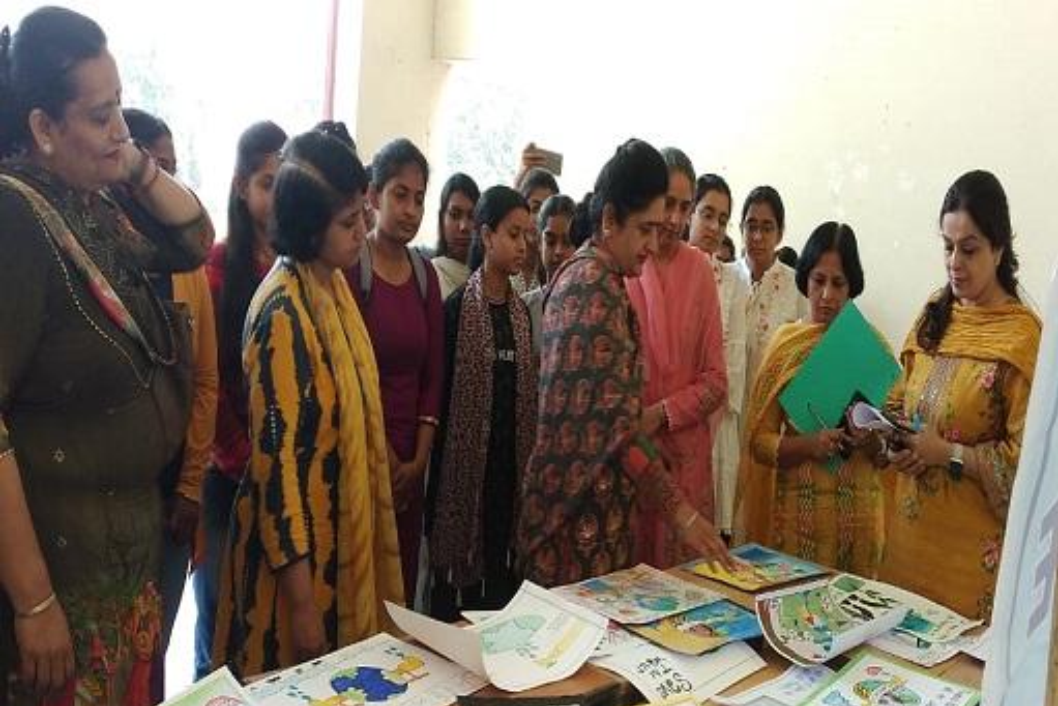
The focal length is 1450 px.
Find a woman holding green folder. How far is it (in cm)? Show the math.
Pixel: (818, 462)
Opposite edges: (810, 557), (818, 226)
Size in pixels = √((818 - 810)² + (557 - 226)²) = 331 px
True size ≈ 89.6 cm
Depth = focal length × true size / size in pixels = 1450 × 89.6 / 331 = 392.5 cm
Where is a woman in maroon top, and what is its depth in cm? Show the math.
Pixel: (232, 307)
Opposite edges: (199, 675), (261, 121)
Size in pixels = √((261 - 199)² + (675 - 121)²) = 557 px
True size ≈ 147.6 cm
Depth = focal length × true size / size in pixels = 1450 × 147.6 / 557 = 384.2 cm
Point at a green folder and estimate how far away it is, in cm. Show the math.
Pixel: (839, 373)
Opposite edges: (794, 425), (876, 334)
Size in pixels = √((876 - 794)² + (425 - 334)²) = 122 px
True size ≈ 30.3 cm
Depth = focal length × true size / size in pixels = 1450 × 30.3 / 122 = 360.1 cm
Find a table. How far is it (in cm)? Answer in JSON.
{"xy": [622, 692], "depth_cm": 278.2}
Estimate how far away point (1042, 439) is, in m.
1.837
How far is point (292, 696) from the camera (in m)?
2.630
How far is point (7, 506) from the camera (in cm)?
257.7
